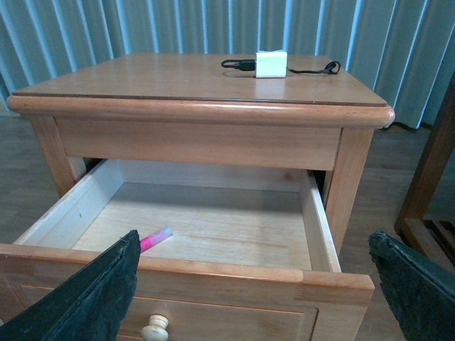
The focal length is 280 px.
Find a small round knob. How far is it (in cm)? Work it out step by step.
Position in the image: (151, 329)
Opposite edges: (143, 327), (165, 327)
Apparent size = 165 - 143 = 22 px
True size ≈ 2.0 cm
Depth = focal length · true size / apparent size = 280 · 2.0 / 22 = 25.5 cm
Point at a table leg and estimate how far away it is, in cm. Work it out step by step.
Position in the image: (343, 181)
Opposite edges: (326, 182), (356, 191)
Apparent size = √((356 - 326)² + (191 - 182)²) = 31 px
True size ≈ 4.3 cm
Depth = focal length · true size / apparent size = 280 · 4.3 / 31 = 38.8 cm
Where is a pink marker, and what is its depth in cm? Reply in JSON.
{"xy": [157, 237], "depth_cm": 41.1}
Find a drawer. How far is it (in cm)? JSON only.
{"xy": [247, 268], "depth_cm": 24.1}
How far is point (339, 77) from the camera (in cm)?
45.7
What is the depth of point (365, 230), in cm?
91.0
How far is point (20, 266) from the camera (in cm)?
26.3
